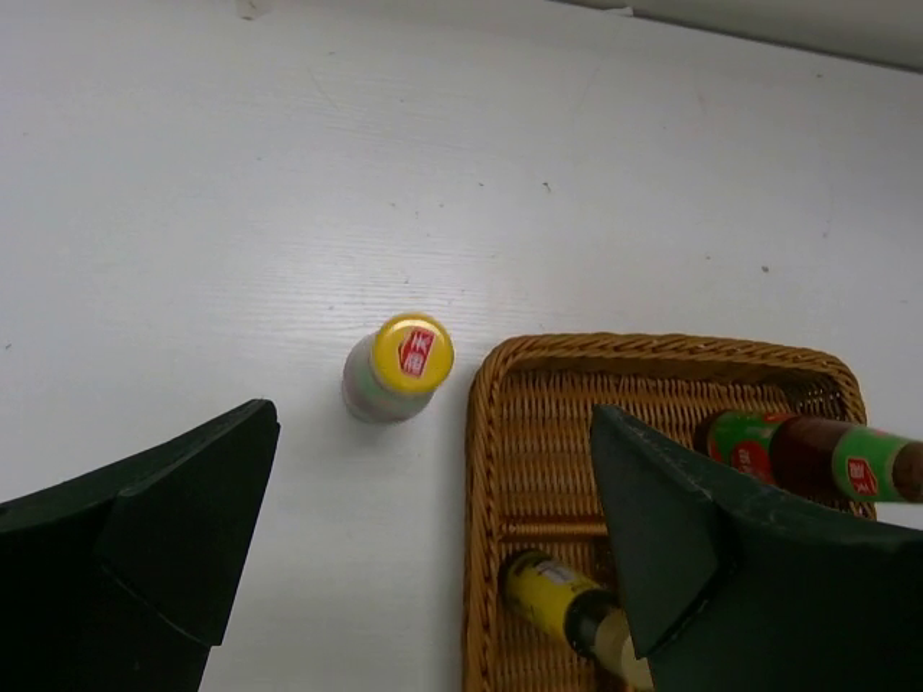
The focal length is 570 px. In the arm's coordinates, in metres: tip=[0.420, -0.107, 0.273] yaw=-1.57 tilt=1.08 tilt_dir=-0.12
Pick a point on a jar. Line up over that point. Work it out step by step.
Jar: pixel (395, 368)
Where the gripper would land: (362, 438)
Error right in the picture ≈ -0.001 m
Error up in the picture ≈ 0.023 m
Picture right, in the arm's axes = (cos(yaw), sin(yaw)) = (cos(-1.57), sin(-1.57)) = (0.001, -1.000)
Picture up, in the arm's axes = (-sin(yaw), cos(yaw)) = (1.000, 0.001)
Move = error right · picture right + error up · picture up = -0.001 · (0.001, -1.000) + 0.023 · (1.000, 0.001) = (0.023, 0.001) m
Target = tip + move = (0.420, -0.107) + (0.023, 0.001) = (0.443, -0.106) m
Distance to move = √(0.023² + 0.001²) = 0.023 m
Lined up already (within 0.02 m)? 0.023 ≥ 0.02, so no
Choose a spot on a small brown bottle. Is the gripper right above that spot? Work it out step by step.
Small brown bottle: pixel (815, 457)
Where the gripper would land: (362, 438)
Error right in the picture ≈ 0.254 m
Error up in the picture ≈ -0.012 m
Picture right, in the arm's axes = (cos(yaw), sin(yaw)) = (cos(-1.57), sin(-1.57)) = (0.001, -1.000)
Picture up, in the arm's axes = (-sin(yaw), cos(yaw)) = (1.000, 0.001)
Move = error right · picture right + error up · picture up = 0.254 · (0.001, -1.000) + (-0.012) · (1.000, 0.001) = (-0.012, -0.254) m
Target = tip + move = (0.420, -0.107) + (-0.012, -0.254) = (0.408, -0.361) m
Distance to move = √((-0.012)² + (-0.254)²) = 0.254 m
Lined up (within 0.02 m)? 0.254 ≥ 0.02, so no
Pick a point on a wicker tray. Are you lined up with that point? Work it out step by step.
Wicker tray: pixel (537, 388)
Where the gripper would land: (362, 438)
Error right in the picture ≈ 0.127 m
Error up in the picture ≈ 0.038 m
Picture right, in the arm's axes = (cos(yaw), sin(yaw)) = (cos(-1.57), sin(-1.57)) = (0.001, -1.000)
Picture up, in the arm's axes = (-sin(yaw), cos(yaw)) = (1.000, 0.001)
Move = error right · picture right + error up · picture up = 0.127 · (0.001, -1.000) + 0.038 · (1.000, 0.001) = (0.038, -0.127) m
Target = tip + move = (0.420, -0.107) + (0.038, -0.127) = (0.458, -0.234) m
Distance to move = √(0.038² + (-0.127)²) = 0.133 m
Lined up (within 0.02 m)? 0.133 ≥ 0.02, so no
